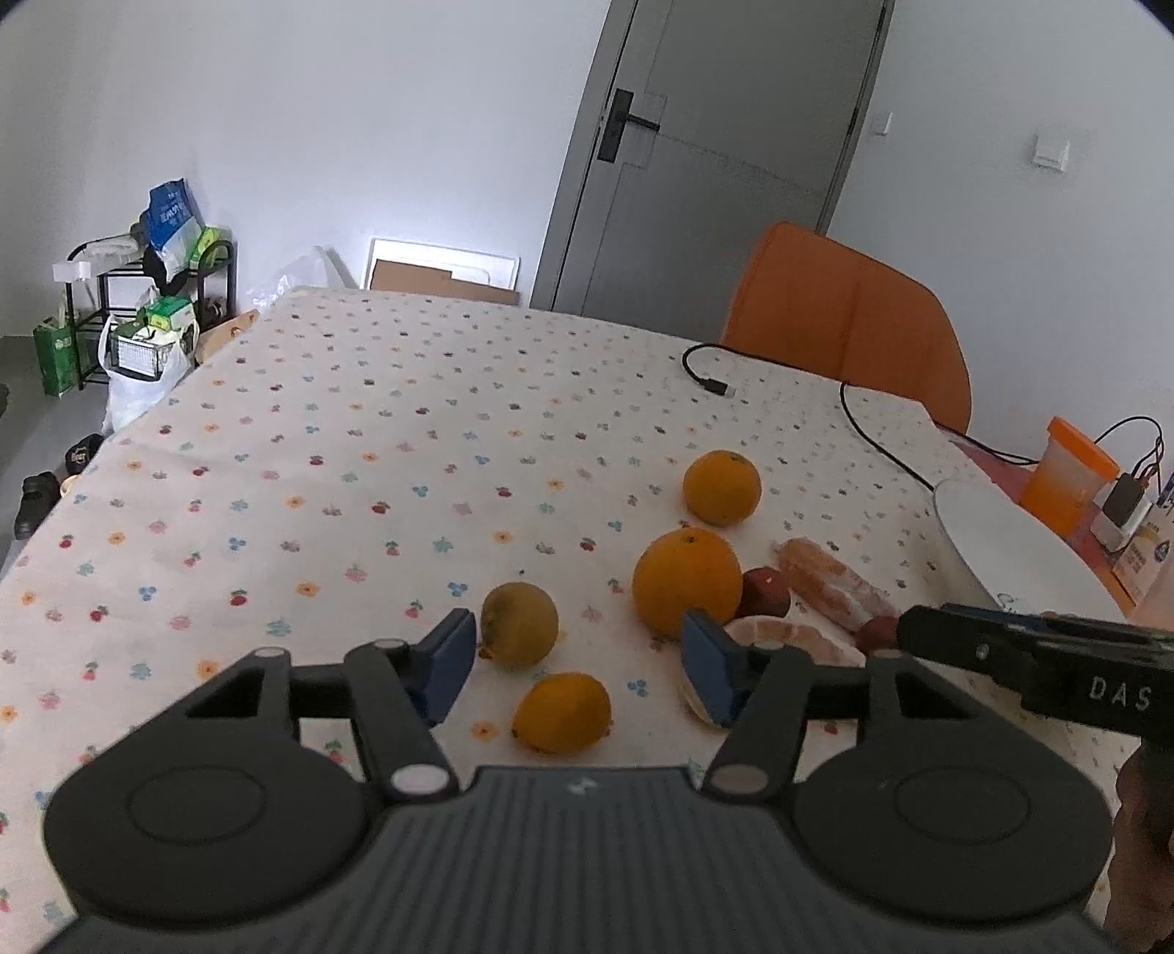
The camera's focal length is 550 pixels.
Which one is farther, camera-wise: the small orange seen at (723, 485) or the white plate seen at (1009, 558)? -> The white plate is the more distant one.
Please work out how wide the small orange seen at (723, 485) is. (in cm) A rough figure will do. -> My estimate is 4 cm.
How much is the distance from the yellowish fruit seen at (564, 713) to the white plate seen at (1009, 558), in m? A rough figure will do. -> It comes to 0.36 m.
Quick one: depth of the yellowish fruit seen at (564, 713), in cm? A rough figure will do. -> Close to 14 cm.
